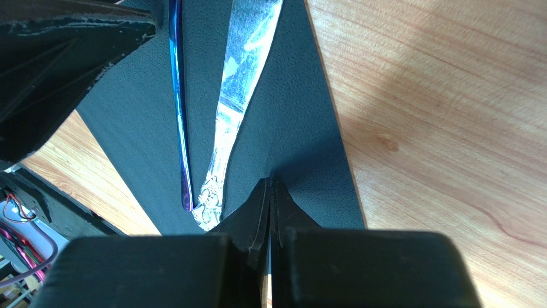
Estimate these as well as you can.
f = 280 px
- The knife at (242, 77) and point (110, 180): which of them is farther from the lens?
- Point (110, 180)
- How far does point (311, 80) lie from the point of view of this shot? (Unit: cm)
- About 11.1 centimetres
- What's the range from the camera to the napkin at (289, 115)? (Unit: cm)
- About 12.5 centimetres
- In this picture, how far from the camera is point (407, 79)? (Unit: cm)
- About 9.6 centimetres
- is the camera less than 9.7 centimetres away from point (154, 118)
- No
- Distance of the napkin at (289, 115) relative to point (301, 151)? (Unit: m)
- About 0.019 metres
